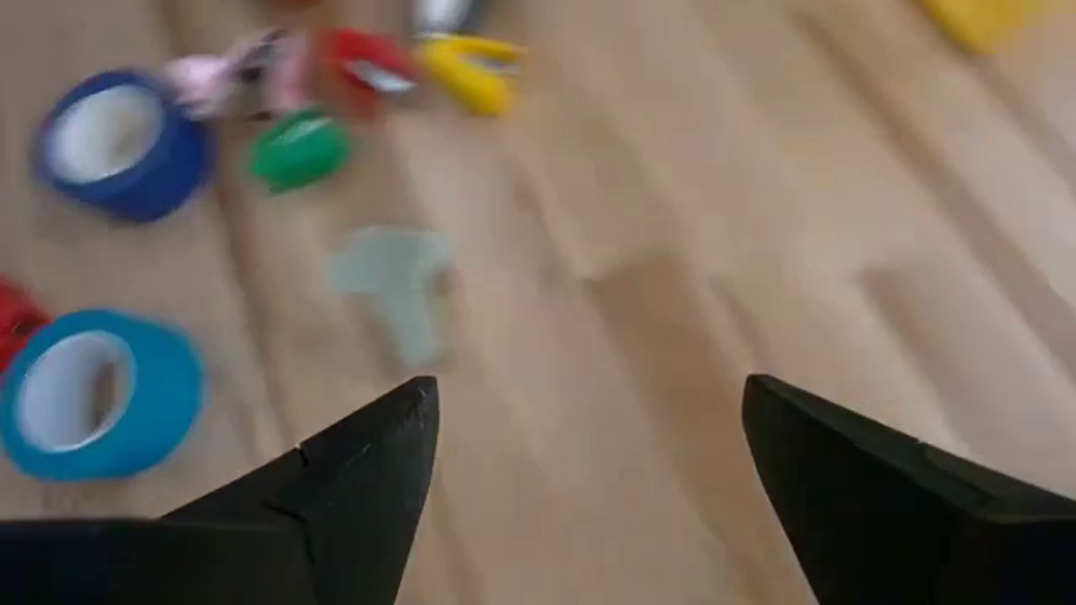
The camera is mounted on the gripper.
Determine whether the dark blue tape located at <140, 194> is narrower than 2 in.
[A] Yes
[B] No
[B] No
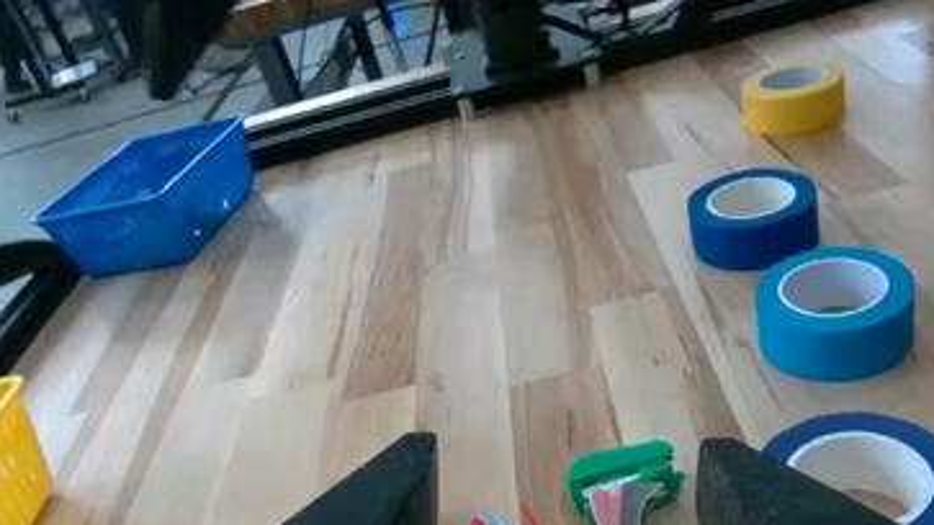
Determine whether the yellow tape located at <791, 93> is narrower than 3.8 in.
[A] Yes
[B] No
[A] Yes
